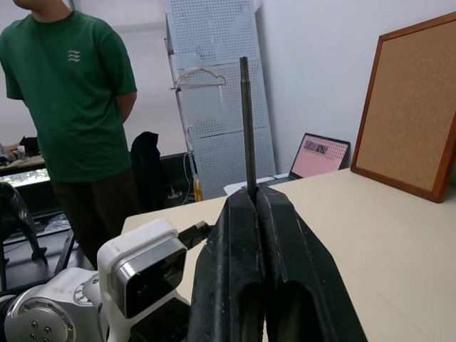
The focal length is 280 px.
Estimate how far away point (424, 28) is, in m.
0.626
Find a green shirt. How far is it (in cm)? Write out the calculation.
Pixel: (72, 107)
Edge pixels: (27, 106), (134, 82)
Span in the image = √((134 − 27)² + (106 − 82)²) = 110 px
True span ≈ 40.0 cm
Depth = focal length × true span ÷ span in the image = 280 × 40.0 ÷ 110 = 101.8 cm
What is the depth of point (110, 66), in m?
1.022
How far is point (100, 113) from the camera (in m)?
1.062
